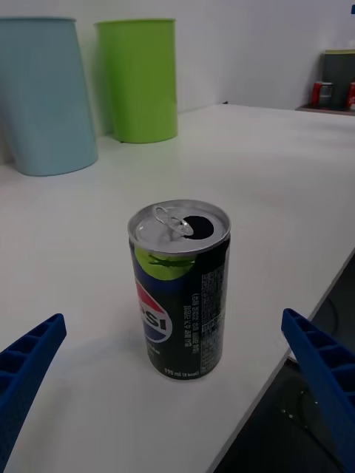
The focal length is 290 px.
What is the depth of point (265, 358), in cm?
19.5
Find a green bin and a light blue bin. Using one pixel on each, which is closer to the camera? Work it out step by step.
Green bin: pixel (140, 66), depth ~ 56.0 cm
Light blue bin: pixel (44, 111), depth ~ 45.3 cm
Comparison: 45.3 < 56.0
Closer: light blue bin
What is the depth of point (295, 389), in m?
0.838
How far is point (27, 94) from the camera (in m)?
0.434
